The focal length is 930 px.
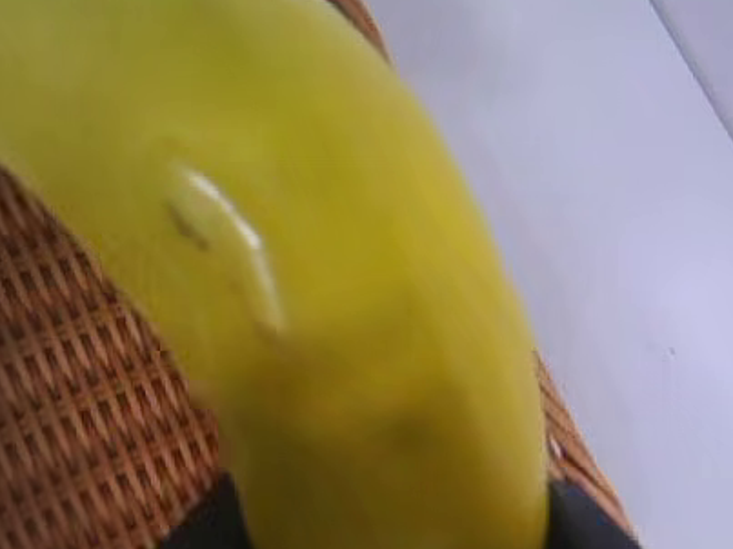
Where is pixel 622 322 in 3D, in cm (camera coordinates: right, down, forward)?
(10.3, 1.9, 37.1)

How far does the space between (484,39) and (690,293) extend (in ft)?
0.439

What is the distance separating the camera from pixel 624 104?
1.273 ft

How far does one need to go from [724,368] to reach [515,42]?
0.519ft

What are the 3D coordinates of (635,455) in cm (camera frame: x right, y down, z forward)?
(10.6, 7.1, 36.2)

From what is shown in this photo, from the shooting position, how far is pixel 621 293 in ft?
1.226

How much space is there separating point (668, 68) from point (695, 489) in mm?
176

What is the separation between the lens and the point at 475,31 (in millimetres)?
378

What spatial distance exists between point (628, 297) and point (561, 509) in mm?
281

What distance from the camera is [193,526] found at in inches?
3.98

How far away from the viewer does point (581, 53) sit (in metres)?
0.387

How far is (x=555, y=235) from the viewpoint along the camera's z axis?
371mm

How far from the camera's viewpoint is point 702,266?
0.384 metres

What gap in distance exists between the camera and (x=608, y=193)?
38.0cm

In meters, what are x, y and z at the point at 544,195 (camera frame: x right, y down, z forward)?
(0.072, -0.032, 0.373)

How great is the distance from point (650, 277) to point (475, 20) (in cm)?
12.6

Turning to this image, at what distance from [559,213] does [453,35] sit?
3.26 inches

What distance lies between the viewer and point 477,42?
377 mm
